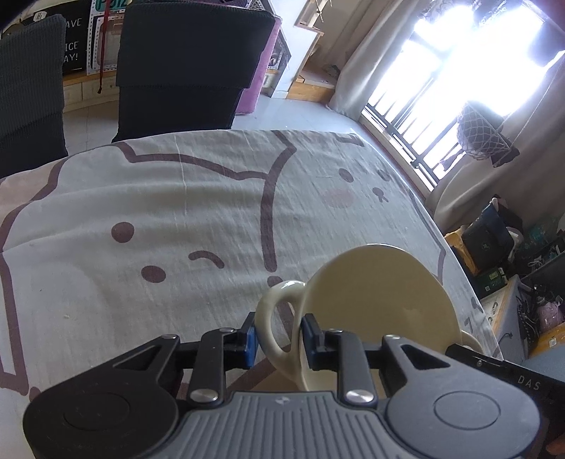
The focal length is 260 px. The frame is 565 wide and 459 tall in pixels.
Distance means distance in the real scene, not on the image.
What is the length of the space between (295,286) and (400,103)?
270.6 cm

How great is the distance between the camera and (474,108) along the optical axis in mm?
1011

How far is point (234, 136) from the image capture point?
0.297 meters

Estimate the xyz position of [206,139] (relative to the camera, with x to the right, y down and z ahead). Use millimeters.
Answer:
(-87, -137, 276)

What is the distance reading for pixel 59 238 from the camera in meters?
0.163

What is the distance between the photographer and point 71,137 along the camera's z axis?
101.0 cm

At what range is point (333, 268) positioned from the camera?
18.8 centimetres

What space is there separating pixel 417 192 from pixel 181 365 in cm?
246.7

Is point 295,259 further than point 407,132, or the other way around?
point 407,132

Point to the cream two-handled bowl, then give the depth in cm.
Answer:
(378, 304), 19.9 cm

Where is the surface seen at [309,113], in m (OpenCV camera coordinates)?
(0.246, -1.253, 2.036)

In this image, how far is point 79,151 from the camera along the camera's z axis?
100.3 centimetres

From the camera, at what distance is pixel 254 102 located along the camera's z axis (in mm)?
1593

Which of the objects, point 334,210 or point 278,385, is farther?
point 334,210

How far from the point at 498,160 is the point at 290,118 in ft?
5.115

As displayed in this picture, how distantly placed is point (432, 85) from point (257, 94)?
160.9 cm

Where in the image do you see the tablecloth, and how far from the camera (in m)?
(177, 219), 0.217 m

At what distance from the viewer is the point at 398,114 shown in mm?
2125

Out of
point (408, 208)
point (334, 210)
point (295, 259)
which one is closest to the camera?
point (295, 259)
